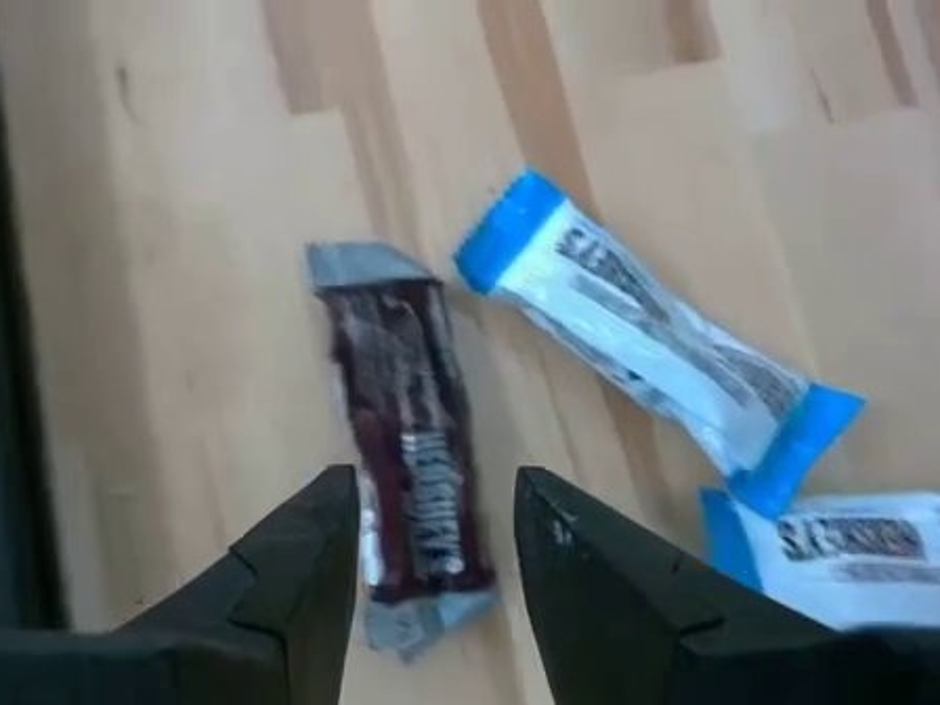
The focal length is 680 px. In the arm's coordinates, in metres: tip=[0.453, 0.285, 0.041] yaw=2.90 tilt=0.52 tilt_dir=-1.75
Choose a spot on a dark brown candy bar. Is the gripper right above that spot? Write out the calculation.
Dark brown candy bar: pixel (426, 565)
Spot straight below the gripper: (437, 502)
Gap right in the image ≈ -0.002 m
Gap up in the image ≈ -0.013 m
Image right, in the arm's axes = (cos(yaw), sin(yaw)) = (cos(2.90), sin(2.90)) = (-0.971, 0.239)
Image up, in the arm's axes = (-sin(yaw), cos(yaw)) = (-0.239, -0.971)
Move = gap right × image right + gap up × image up = -0.002 × (-0.971, 0.239) + (-0.013) × (-0.239, -0.971) = (0.005, 0.012) m
Goal = tip + move = (0.453, 0.285) + (0.005, 0.012) = (0.458, 0.297) m
Distance to move = √(0.005² + 0.012²) = 0.013 m
Lined up (within 0.02 m)? 0.013 < 0.02, so yes
